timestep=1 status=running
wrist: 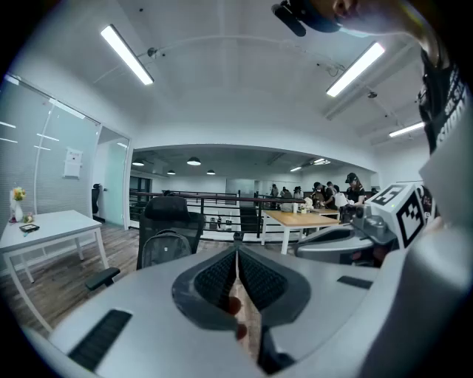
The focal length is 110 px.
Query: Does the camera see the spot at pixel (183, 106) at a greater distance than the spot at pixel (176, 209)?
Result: yep
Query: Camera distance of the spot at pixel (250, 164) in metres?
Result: 5.52
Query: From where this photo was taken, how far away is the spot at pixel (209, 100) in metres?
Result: 2.32
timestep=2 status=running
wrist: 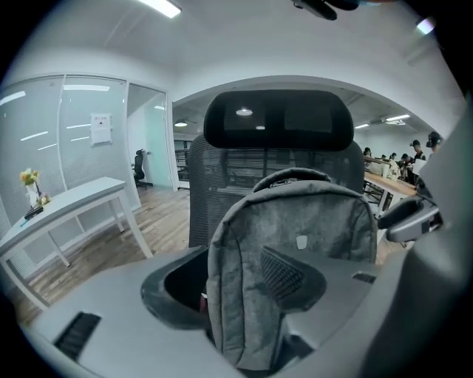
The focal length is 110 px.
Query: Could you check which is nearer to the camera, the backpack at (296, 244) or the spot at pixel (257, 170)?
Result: backpack at (296, 244)
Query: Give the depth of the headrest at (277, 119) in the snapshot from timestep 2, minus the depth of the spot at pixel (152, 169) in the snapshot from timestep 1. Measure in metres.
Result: -4.71
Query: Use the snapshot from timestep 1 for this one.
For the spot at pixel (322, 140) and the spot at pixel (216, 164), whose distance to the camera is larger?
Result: spot at pixel (216, 164)
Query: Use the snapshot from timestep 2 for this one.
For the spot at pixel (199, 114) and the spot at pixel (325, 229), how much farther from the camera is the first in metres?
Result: 4.60
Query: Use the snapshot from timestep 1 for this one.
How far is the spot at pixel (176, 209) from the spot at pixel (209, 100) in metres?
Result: 2.91
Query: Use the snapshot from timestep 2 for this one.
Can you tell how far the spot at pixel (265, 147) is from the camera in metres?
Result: 0.28
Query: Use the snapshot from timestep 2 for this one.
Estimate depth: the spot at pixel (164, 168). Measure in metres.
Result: 2.45
